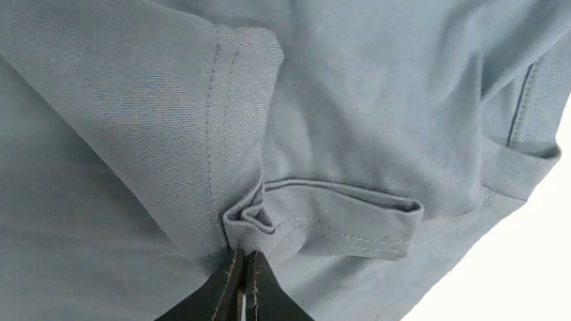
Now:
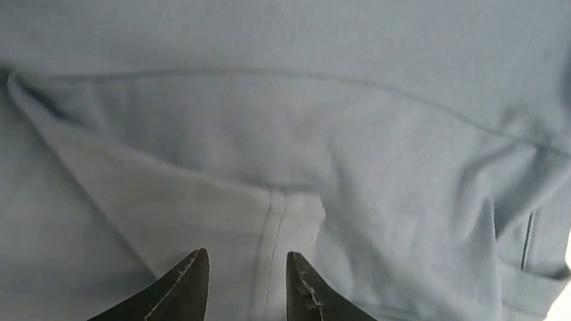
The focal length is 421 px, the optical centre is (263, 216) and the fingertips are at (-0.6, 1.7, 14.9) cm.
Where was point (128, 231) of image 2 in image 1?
[30, 72]
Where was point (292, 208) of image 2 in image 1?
[244, 47]
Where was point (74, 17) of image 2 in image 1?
out of view
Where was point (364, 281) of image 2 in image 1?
[324, 151]
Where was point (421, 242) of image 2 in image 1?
[390, 97]
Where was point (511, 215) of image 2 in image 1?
[502, 72]
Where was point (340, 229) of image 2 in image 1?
[295, 81]
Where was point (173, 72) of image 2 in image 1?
out of view
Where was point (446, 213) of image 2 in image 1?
[424, 66]
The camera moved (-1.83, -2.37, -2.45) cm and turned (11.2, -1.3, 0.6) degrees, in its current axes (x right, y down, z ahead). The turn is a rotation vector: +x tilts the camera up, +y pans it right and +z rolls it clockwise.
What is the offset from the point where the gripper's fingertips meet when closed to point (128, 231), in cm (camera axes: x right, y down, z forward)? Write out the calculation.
Match in image 1: (30, 72)
Lens distortion: small
Corrected for the turn = (30, 72) rotated by (-11.2, 1.3, -0.6) degrees = (51, 163)
Disparity in x = 51 − 128 = -77 px
Pixels from centre = 51 − 263 = -212 px
Depth = (focal length × move right − pixels from centre × move ahead) ÷ disparity = (421 × (-1.83) − (-212) × (-2.45)) ÷ (-77) = (-770.43 − 519.4) ÷ (-77) = -1289.83 ÷ (-77) = 16.8 cm
Right of the camera = (x − centre x) × depth ÷ focal length = (128 − 263) × 16.8 ÷ 421 = -5.4 cm
Down from the camera = (y − centre y) × depth ÷ focal length = (231 − 216) × 16.8 ÷ 421 = 0.6 cm
Offset = (right, down, depth) − fingertips = (-5.4, 0.6, 16.8) − (-0.6, 1.7, 14.9) = (-4.8, -1.1, 1.9) cm
If I closed now, would that point be between the fingertips? no
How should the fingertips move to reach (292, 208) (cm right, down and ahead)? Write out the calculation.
Match in image 1: (244, 47)
Lens distortion: small
Corrected for the turn = (244, 47) rotated by (-11.2, 1.3, -0.6) degrees = (253, 137)
Disparity in y = 137 − 208 = -71 px
Pixels from centre = 137 − 216 = -79 px
Depth = (focal length × move down − pixels from centre × move ahead) ÷ disparity = (421 × (-2.37) − (-79) × (-2.45)) ÷ (-71) = (-997.77 − 193.55) ÷ (-71) = -1191.32 ÷ (-71) = 16.8 cm
Right of the camera = (x − centre x) × depth ÷ focal length = (292 − 263) × 16.8 ÷ 421 = 1.2 cm
Down from the camera = (y − centre y) × depth ÷ focal length = (208 − 216) × 16.8 ÷ 421 = -0.3 cm
Offset = (right, down, depth) − fingertips = (1.2, -0.3, 16.8) − (-0.6, 1.7, 14.9) = (1.8, -2.0, 1.9) cm
If I closed now, would that point be between the fingertips? no
